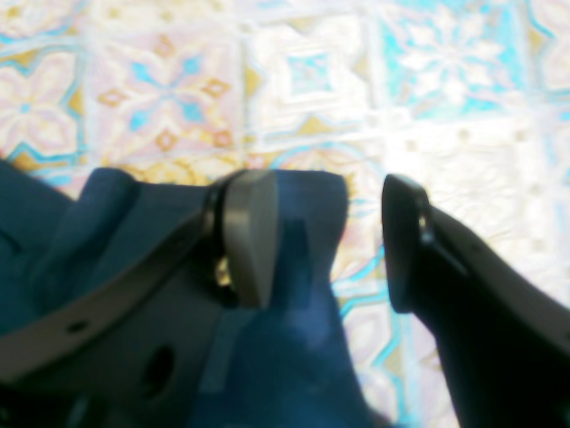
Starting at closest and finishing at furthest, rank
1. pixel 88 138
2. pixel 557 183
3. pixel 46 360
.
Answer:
pixel 46 360 → pixel 557 183 → pixel 88 138

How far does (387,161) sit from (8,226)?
0.738 feet

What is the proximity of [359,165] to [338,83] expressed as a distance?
5.3cm

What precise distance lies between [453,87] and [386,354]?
0.529 feet

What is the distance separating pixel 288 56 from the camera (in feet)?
0.67

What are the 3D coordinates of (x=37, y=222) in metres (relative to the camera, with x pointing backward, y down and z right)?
(-0.207, 0.005, -0.143)

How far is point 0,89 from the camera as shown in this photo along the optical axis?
0.22 meters

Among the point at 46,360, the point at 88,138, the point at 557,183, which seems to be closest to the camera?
the point at 46,360

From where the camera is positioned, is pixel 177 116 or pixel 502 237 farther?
pixel 177 116

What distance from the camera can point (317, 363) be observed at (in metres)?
0.17

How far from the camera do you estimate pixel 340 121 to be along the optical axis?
194mm

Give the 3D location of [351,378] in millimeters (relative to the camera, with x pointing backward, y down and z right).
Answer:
(-172, 89, 37)

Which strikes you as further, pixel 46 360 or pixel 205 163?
pixel 205 163

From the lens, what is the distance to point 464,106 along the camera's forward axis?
0.18m

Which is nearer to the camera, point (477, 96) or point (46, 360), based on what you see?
point (46, 360)

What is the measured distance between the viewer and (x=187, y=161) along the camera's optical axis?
202 millimetres

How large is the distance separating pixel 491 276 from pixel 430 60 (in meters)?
0.17

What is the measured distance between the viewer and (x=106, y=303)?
0.216ft

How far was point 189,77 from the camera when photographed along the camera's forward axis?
0.21 metres

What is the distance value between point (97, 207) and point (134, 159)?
35 mm

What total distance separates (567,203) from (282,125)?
17.3 centimetres

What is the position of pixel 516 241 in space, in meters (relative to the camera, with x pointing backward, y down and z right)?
(-0.170, 0.015, 0.132)

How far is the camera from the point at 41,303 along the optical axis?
17.9cm
